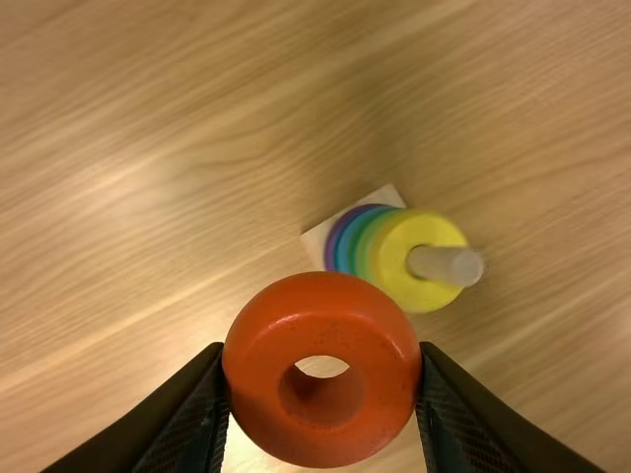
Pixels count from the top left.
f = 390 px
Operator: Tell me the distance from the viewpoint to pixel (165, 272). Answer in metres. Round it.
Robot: 0.31 metres
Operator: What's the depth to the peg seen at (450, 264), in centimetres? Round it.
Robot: 15 centimetres
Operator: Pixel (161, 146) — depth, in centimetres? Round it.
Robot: 31 centimetres
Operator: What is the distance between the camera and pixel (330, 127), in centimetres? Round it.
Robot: 32 centimetres
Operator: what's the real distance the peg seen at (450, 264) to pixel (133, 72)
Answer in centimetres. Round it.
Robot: 29 centimetres
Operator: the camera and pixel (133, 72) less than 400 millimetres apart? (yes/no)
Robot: yes
